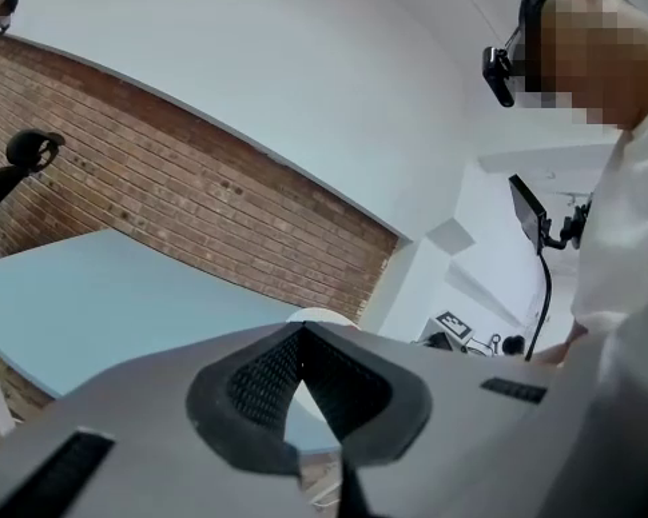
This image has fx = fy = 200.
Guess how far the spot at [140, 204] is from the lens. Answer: 69.3cm
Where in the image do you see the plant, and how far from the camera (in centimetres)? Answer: The camera can't see the plant from here.
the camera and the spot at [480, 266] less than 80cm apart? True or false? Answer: False
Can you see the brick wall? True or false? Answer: True
